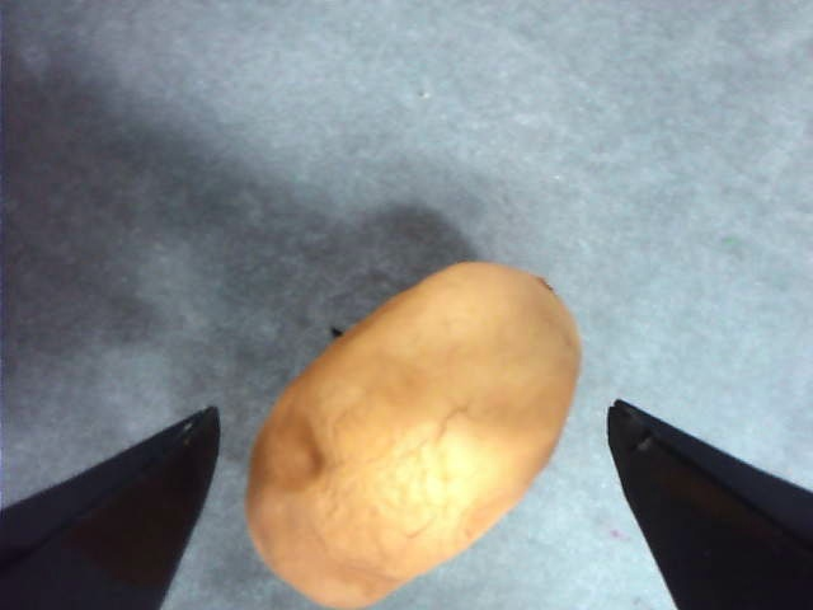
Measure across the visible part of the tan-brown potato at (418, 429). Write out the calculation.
True size ≈ 9.1 cm
Opposite edges: (264, 561), (563, 305)
Size in pixels = sqrt((563 - 264)^2 + (561 - 305)^2) = 394 px
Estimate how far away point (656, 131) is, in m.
0.167
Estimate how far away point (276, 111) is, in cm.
15.9
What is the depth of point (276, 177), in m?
0.162
